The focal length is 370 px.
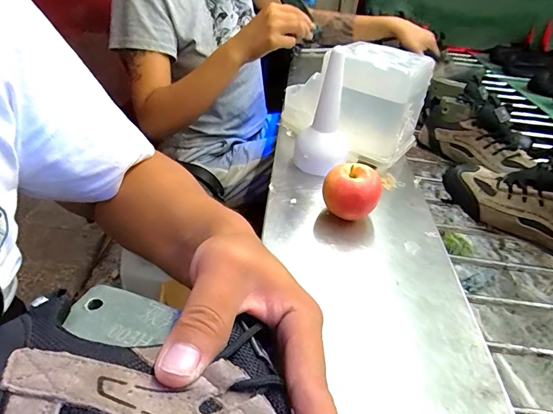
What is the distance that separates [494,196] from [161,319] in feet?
1.754

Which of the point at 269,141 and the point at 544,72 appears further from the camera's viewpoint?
the point at 544,72

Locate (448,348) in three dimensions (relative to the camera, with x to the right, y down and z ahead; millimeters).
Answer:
(168, 139, 358)

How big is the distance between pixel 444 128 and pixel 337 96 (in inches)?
11.41

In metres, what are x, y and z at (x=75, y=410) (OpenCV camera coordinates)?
(-0.069, 0.070, 0.126)

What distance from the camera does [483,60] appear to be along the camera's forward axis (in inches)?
59.08

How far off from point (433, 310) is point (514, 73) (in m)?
1.286

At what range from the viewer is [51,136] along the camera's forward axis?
0.269 meters

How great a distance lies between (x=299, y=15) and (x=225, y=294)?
1.912ft

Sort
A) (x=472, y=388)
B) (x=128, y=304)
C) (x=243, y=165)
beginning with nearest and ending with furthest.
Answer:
(x=128, y=304)
(x=472, y=388)
(x=243, y=165)

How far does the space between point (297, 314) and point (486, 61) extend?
1.703 meters

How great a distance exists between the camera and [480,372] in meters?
0.341

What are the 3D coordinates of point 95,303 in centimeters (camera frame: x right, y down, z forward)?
(-9.8, 5.2, 19.8)

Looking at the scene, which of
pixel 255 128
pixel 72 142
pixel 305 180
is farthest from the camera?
pixel 255 128

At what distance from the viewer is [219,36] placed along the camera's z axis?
767mm

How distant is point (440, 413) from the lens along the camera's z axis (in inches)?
12.18

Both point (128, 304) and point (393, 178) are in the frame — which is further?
point (393, 178)

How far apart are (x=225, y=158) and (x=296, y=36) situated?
38.6 cm

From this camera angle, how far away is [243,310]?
0.616 ft

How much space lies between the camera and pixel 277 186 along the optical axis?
0.557 m

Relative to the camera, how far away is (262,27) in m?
0.608

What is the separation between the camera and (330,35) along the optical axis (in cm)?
103.4

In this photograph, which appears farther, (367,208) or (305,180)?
(305,180)
